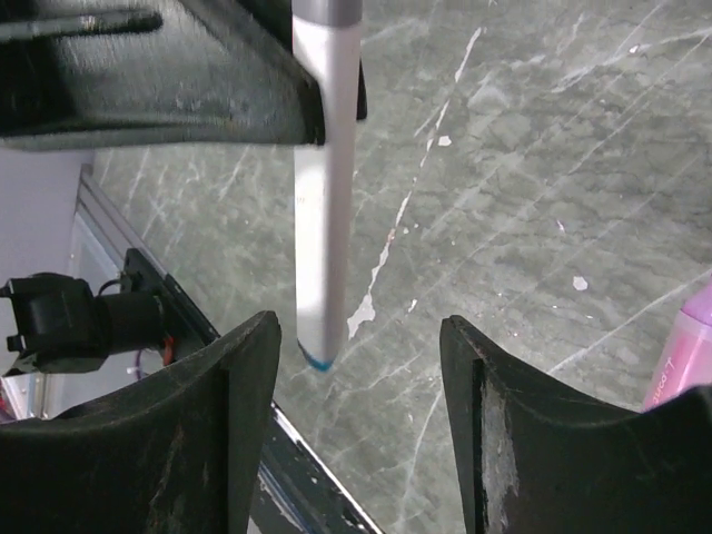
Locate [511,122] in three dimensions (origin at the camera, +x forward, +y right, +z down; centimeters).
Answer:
(25.3, 8.3, -7.7)

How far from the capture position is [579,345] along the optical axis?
0.773ft

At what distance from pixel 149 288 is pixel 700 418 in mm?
569

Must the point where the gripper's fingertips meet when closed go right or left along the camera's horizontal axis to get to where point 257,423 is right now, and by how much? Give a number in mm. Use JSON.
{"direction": "left", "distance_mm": 27}

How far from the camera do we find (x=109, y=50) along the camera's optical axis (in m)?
0.101

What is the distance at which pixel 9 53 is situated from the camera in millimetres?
108

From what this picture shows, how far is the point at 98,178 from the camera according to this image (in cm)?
65.9

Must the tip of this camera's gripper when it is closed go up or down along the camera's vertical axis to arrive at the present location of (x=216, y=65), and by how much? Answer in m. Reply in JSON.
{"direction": "up", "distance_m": 0.056}

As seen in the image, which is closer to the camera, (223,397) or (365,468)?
(223,397)

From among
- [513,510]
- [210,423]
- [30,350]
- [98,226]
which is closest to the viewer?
[513,510]

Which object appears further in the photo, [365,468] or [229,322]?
[229,322]

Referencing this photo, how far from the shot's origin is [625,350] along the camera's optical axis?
0.221 meters

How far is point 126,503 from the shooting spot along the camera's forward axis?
6.3 centimetres

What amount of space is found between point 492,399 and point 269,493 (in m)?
0.393

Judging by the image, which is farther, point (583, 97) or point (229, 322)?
point (229, 322)

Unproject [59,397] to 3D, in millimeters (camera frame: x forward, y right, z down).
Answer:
(842, -505, 223)

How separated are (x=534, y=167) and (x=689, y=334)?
4.20 inches

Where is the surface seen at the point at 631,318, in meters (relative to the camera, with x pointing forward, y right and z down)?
(0.218, 0.128, 0.024)

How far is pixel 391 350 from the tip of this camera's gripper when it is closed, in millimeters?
178

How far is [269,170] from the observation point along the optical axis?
0.399m

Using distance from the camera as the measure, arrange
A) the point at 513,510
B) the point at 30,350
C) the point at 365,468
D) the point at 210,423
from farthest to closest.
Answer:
the point at 30,350, the point at 365,468, the point at 210,423, the point at 513,510

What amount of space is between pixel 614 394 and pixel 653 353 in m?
0.028

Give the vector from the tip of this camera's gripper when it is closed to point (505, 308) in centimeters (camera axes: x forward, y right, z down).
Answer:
(11.3, 8.1, 0.5)

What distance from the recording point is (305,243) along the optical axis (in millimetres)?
112

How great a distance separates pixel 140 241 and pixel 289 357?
0.949 ft

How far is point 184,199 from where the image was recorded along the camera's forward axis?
0.502 meters

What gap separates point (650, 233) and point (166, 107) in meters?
0.204
